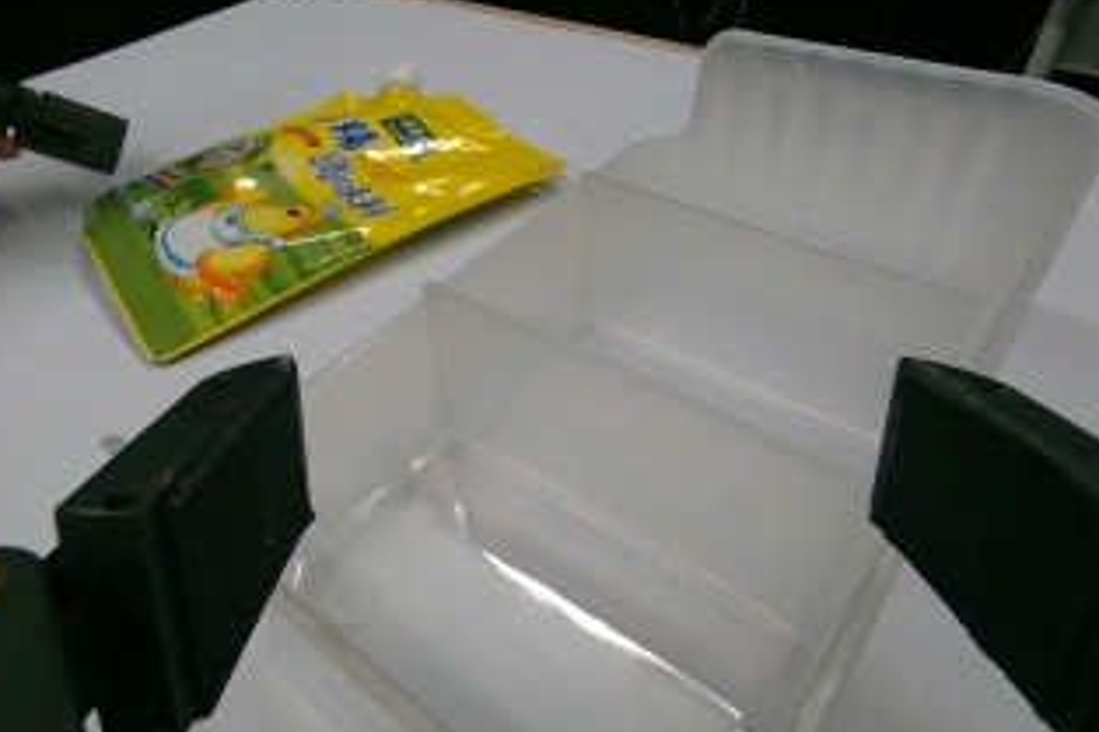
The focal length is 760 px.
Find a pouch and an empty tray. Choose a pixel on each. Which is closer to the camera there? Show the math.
Pouch: at (309, 176), depth ~ 35.3 cm
Empty tray: at (904, 145), depth ~ 24.2 cm
Depths: 24.2 < 35.3
Answer: empty tray
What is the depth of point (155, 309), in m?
0.299
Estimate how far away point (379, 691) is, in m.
0.099
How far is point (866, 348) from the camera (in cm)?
22.1
